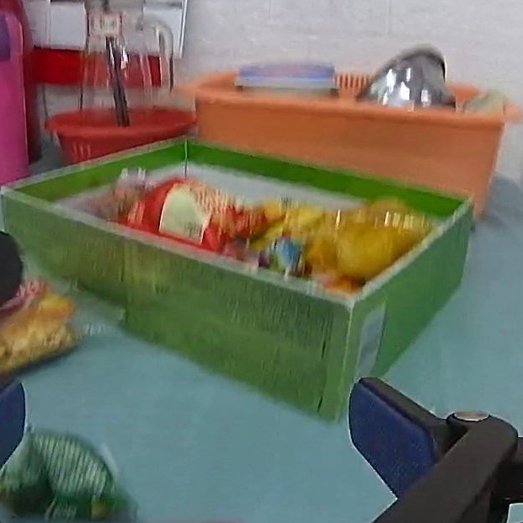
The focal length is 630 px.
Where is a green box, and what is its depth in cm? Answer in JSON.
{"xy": [301, 342], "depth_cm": 29.3}
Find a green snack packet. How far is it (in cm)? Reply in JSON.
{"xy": [58, 478], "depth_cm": 22.8}
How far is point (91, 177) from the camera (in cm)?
49.9
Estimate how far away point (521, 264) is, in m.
0.472
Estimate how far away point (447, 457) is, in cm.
7.8
